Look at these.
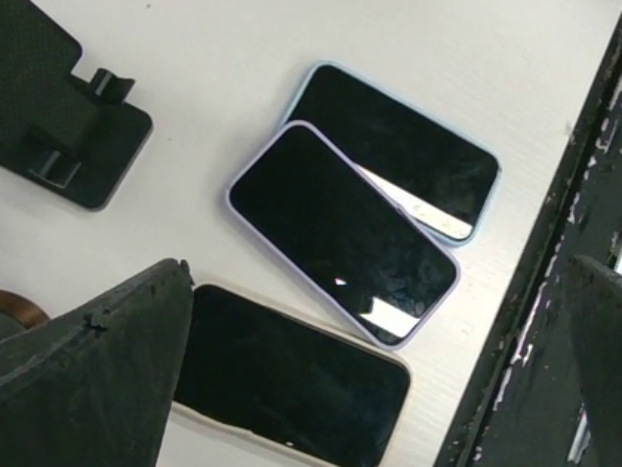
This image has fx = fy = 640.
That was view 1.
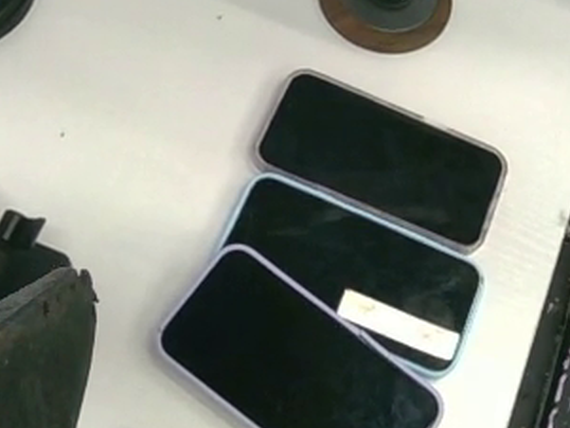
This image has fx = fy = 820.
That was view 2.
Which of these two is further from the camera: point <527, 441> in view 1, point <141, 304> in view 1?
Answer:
point <527, 441> in view 1
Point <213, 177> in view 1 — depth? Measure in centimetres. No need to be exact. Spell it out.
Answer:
forty-two centimetres
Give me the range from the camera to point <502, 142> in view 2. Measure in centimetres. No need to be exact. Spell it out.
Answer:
fifty-three centimetres
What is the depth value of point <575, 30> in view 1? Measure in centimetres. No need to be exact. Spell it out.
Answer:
forty-eight centimetres
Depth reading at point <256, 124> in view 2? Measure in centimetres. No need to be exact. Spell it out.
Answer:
fifty-one centimetres
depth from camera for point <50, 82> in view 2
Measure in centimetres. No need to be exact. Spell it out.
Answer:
fifty-one centimetres
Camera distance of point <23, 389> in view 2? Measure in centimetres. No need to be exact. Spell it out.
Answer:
twelve centimetres
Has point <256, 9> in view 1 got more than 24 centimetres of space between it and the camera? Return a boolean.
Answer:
true
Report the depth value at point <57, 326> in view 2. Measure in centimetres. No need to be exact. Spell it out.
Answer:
thirteen centimetres
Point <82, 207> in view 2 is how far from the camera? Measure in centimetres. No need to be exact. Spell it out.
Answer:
forty-eight centimetres
